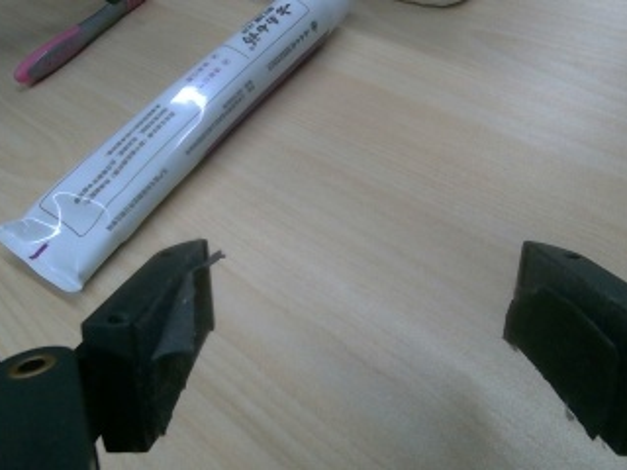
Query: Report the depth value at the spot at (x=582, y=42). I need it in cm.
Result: around 21.1 centimetres
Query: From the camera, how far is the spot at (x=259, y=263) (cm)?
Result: around 16.0 centimetres
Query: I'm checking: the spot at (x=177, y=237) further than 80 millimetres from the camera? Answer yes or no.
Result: yes
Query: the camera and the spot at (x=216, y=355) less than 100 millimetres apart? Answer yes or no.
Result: no
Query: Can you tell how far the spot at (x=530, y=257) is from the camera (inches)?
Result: around 3.5 inches
